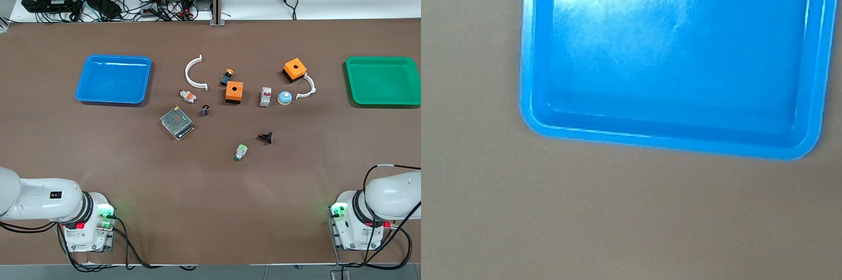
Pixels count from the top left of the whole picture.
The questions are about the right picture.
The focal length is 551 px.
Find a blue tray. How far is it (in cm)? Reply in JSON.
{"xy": [533, 21], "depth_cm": 60.1}
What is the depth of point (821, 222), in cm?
64.6
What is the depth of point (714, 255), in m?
0.659
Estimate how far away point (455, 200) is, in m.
0.664
